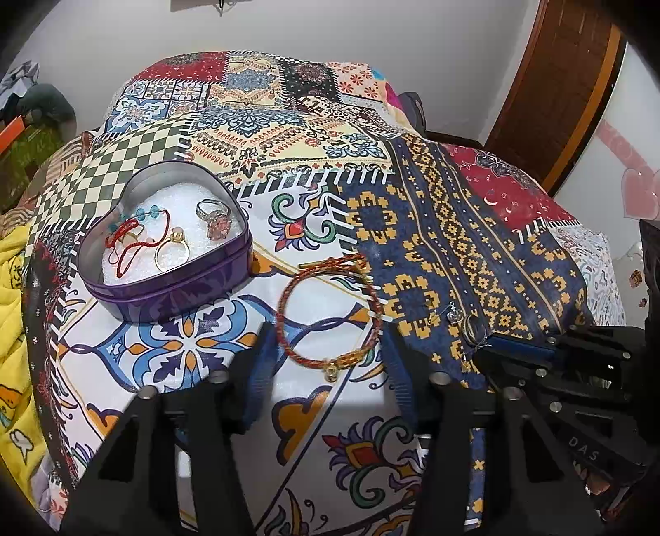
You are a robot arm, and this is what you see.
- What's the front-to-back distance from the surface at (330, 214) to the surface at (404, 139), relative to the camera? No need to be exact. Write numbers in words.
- Five centimetres
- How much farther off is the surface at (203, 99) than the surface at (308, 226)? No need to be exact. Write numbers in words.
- Twenty-three centimetres
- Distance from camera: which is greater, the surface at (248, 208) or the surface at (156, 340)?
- The surface at (248, 208)
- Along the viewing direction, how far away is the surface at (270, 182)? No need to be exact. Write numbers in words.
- Seventeen centimetres
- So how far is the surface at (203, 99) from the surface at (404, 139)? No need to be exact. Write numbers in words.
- Forty-four centimetres
